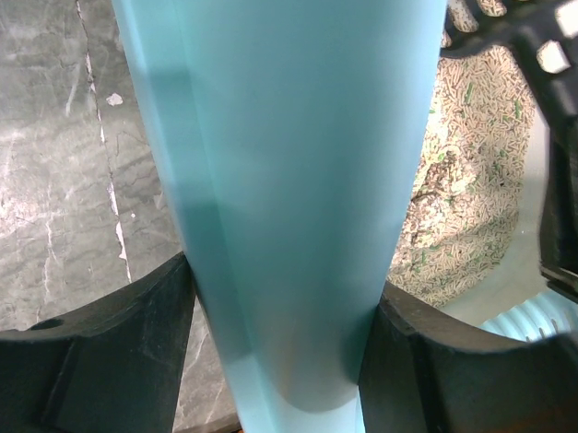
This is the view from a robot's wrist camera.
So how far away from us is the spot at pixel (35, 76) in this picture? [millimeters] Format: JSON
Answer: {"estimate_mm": 162}
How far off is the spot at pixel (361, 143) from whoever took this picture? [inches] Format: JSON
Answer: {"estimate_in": 2.7}
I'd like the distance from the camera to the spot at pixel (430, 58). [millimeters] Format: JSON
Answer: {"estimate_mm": 63}
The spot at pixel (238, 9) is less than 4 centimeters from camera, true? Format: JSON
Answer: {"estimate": false}
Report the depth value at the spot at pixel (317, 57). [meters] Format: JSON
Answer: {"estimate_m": 0.061}
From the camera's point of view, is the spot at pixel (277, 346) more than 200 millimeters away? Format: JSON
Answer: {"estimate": false}
